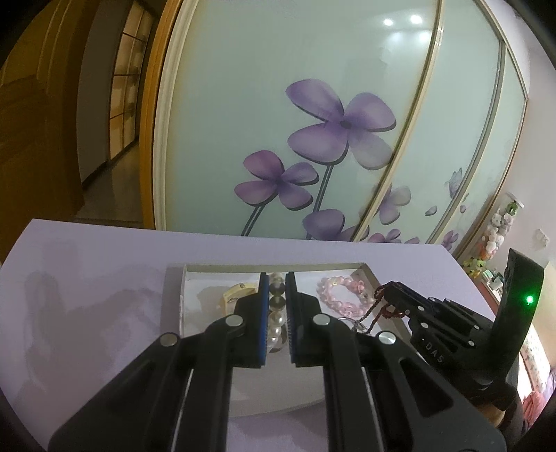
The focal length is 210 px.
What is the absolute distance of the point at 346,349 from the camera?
58mm

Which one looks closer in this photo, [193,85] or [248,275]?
[248,275]

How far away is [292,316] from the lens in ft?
0.28

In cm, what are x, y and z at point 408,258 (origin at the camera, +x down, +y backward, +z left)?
(8.1, -46.2, -33.1)

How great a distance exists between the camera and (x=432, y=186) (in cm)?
93.0

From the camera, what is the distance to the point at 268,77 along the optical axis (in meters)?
0.47

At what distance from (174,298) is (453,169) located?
1.39 meters

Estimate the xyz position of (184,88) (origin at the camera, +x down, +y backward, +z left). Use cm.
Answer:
(-36.5, -43.6, 24.6)

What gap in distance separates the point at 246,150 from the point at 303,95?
0.24 meters

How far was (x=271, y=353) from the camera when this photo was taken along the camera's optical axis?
213 millimetres

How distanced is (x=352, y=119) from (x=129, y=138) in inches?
121.02

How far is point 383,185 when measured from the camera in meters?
0.78

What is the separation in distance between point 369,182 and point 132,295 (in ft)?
2.71

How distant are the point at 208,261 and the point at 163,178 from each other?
410 mm

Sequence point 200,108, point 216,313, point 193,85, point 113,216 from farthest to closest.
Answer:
point 113,216 > point 200,108 > point 193,85 > point 216,313

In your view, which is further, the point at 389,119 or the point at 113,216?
the point at 113,216

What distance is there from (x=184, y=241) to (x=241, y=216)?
429 mm

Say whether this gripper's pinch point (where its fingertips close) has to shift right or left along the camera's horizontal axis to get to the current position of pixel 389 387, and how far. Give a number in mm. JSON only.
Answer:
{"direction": "right", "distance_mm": 34}

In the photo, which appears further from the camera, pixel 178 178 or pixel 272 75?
pixel 178 178

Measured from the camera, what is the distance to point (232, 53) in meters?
0.41

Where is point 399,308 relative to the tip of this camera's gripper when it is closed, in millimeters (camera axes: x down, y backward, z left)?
(44, -40, -118)

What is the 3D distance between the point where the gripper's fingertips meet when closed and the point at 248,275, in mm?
164

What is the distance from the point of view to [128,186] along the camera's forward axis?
69.36 inches

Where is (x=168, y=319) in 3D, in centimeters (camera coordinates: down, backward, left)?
(10.8, -21.0, 12.8)

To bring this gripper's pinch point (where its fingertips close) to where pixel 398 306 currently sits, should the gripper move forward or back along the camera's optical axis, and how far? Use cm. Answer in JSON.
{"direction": "forward", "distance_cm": 4.2}

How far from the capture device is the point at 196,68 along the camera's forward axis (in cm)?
41.1

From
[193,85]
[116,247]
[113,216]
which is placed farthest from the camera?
[113,216]
